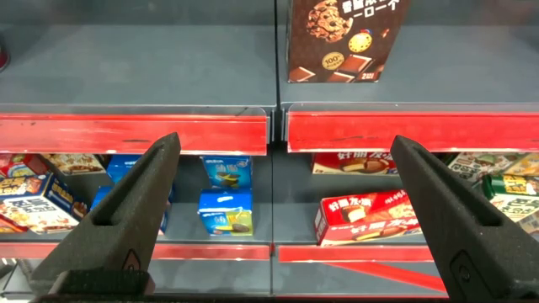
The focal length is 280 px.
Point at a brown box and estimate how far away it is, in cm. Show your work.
Location: (343, 30)
Opposite edges: (288, 41), (393, 41)
Apparent span = 393 - 288 = 105 px
Physical span ~ 8.9 cm
Distance = focal length * physical span / apparent span = 280 * 8.9 / 105 = 23.7 cm
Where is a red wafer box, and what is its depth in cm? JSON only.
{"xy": [358, 218], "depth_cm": 50.8}
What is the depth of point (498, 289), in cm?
6.7
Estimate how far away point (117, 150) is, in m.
0.271
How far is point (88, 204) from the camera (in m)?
0.623
